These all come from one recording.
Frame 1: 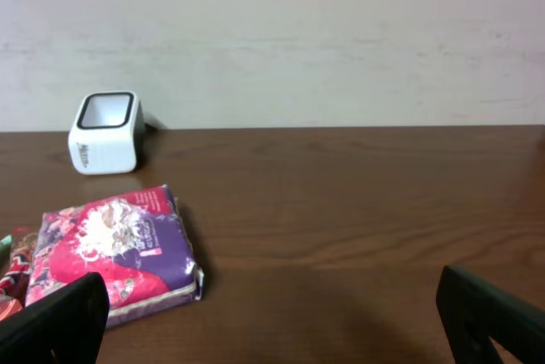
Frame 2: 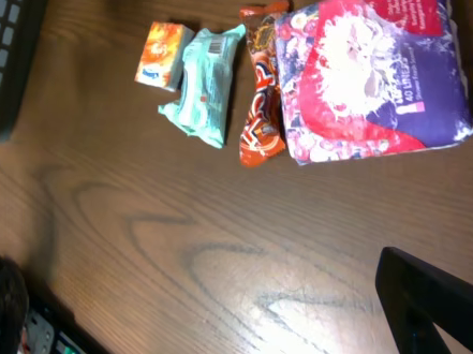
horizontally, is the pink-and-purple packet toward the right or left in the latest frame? Right.
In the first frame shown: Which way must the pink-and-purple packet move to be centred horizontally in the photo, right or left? Right.
